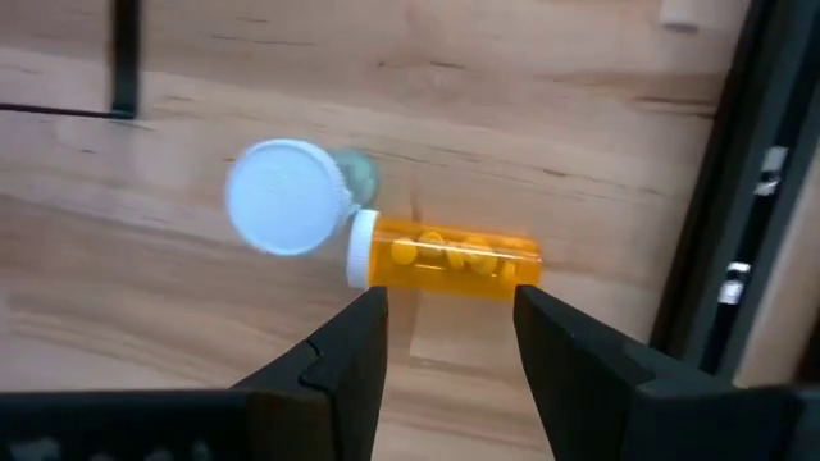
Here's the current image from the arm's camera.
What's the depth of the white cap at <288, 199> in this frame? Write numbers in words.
Nine centimetres.
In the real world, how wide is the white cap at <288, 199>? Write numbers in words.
Three centimetres.
